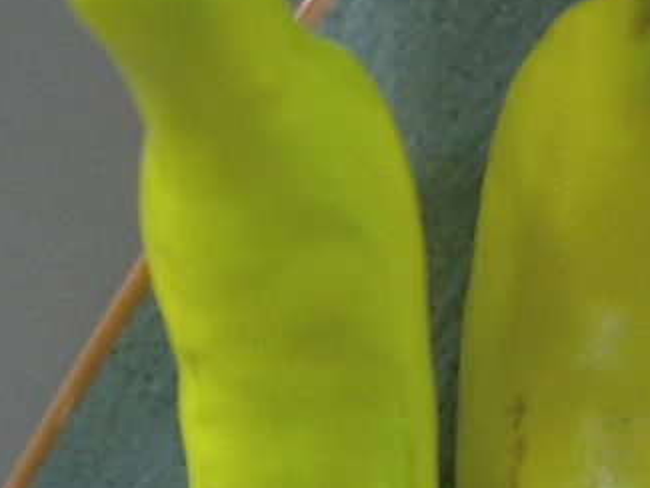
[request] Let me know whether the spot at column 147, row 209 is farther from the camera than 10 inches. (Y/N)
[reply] N.
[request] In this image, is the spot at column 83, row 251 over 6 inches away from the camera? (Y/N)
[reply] Y.
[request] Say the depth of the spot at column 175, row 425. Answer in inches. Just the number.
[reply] 6.4
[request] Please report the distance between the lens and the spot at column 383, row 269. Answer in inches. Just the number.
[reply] 4.3
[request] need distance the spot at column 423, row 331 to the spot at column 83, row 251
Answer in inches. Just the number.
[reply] 4.8
